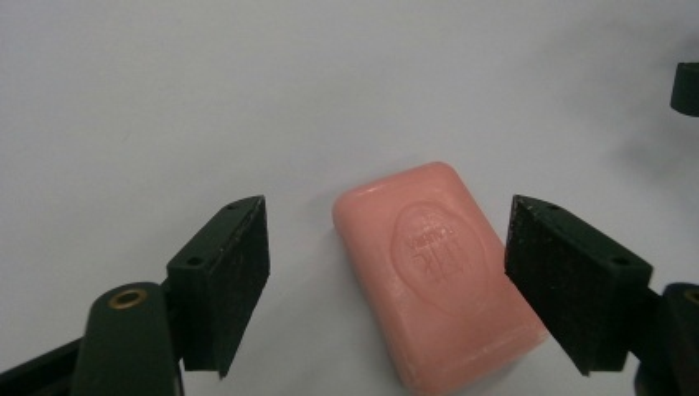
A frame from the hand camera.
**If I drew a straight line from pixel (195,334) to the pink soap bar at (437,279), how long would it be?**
0.079 meters.

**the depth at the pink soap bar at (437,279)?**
0.120 meters.

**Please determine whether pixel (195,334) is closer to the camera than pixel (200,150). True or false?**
True.

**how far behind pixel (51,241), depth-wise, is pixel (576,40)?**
0.072 meters.

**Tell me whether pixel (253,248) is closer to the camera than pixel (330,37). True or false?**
True.

